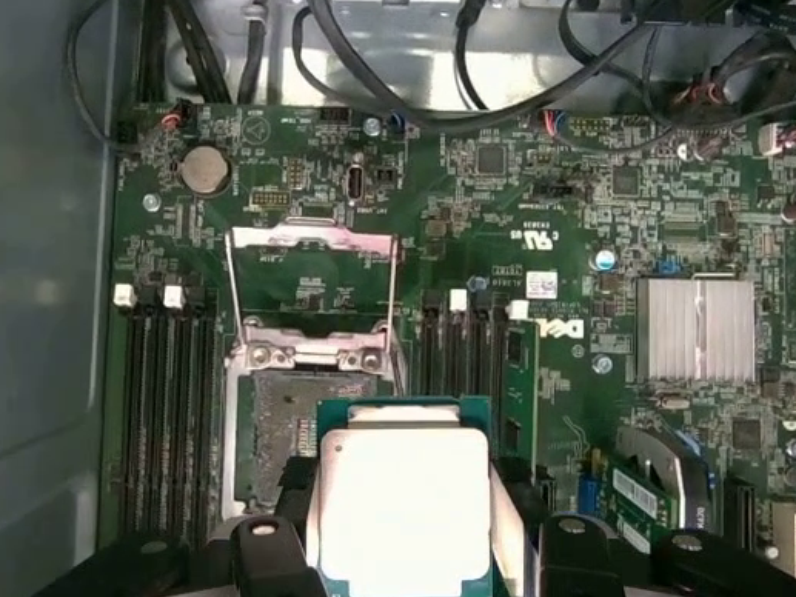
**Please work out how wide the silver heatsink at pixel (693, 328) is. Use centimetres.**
5 centimetres

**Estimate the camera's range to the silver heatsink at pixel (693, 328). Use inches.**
10 inches

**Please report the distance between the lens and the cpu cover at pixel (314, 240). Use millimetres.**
262 millimetres

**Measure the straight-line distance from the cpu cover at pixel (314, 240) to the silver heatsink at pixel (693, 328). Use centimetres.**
16 centimetres

